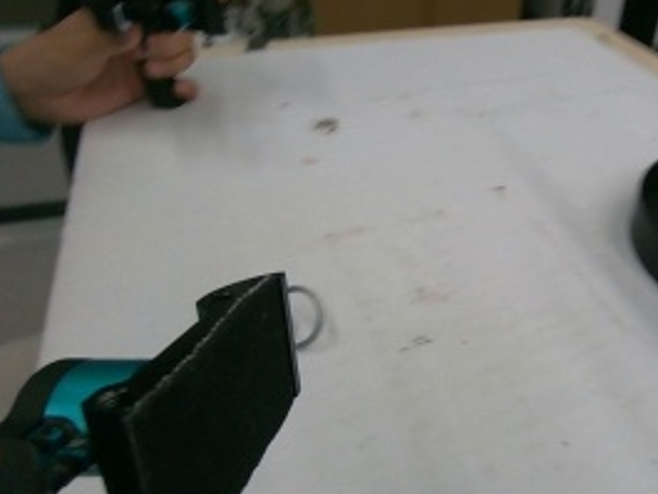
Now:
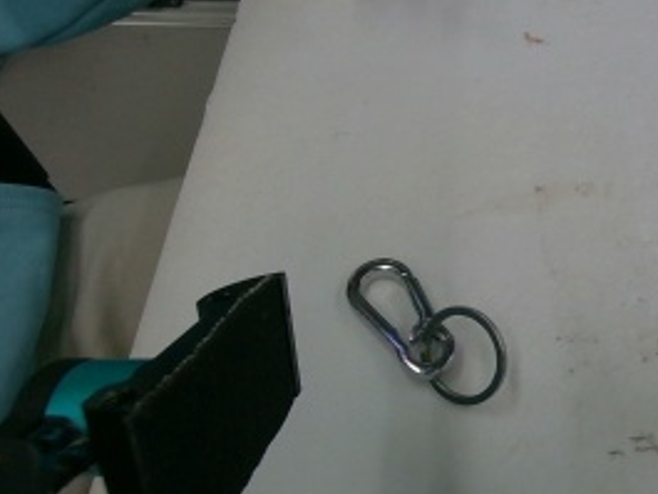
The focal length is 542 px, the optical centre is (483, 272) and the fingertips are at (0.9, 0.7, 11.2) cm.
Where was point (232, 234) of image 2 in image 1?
[107, 302]
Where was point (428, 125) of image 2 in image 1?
[246, 216]
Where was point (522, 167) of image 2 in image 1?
[316, 226]
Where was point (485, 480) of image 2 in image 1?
[323, 382]
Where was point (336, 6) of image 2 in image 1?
[161, 161]
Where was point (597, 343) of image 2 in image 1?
[381, 301]
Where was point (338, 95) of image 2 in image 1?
[175, 210]
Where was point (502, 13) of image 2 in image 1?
[286, 150]
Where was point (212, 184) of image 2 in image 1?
[84, 275]
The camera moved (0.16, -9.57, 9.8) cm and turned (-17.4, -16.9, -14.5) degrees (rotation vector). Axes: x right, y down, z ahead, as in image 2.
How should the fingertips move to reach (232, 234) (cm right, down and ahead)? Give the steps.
Match in image 1: (107, 302)
Lens distortion: small
With the camera's turn undone = (107, 302) rotated by (17.4, 16.9, 14.5) degrees = (319, 74)
Disparity in y = 74 - 234 = -160 px
Pixels from centre = 74 - 272 = -198 px
Depth = (focal length · move down - pixels from centre · move ahead) / disparity = (542 · (-9.57) - (-198) · 9.8) / (-160) = (-5186.94 - (-1940.4)) / (-160) = -3246.54 / (-160) = 20.3 cm
Right of the camera = (x - centre x) · depth / focal length = (232 - 483) · 20.3 / 542 = -9.4 cm
Down from the camera = (y - centre y) · depth / focal length = (234 - 272) · 20.3 / 542 = -1.4 cm
From the fingertips = (right, down, depth) - fingertips = (-9.4, -1.4, 20.3) - (0.9, 0.7, 11.2) = (-10.3, -2.1, 9.1) cm
Between the fingers? no
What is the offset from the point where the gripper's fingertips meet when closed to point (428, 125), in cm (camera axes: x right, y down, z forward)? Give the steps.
Match in image 1: (246, 216)
Lens distortion: small
With the camera's turn undone = (246, 216) rotated by (17.4, 16.9, 14.5) degrees = (448, 10)
Disparity in y = 10 - 125 = -115 px
Pixels from centre = 10 - 272 = -262 px
Depth = (focal length · move down - pixels from centre · move ahead) / disparity = (542 · (-9.57) - (-262) · 9.8) / (-115) = (-5186.94 - (-2567.6)) / (-115) = -2619.34 / (-115) = 22.8 cm
Right of the camera = (x - centre x) · depth / focal length = (428 - 483) · 22.8 / 542 = -2.3 cm
Down from the camera = (y - centre y) · depth / focal length = (125 - 272) · 22.8 / 542 = -6.2 cm
From the fingertips = (right, down, depth) - fingertips = (-2.3, -6.2, 22.8) - (0.9, 0.7, 11.2) = (-3.2, -6.9, 11.6) cm
Between the fingers? no
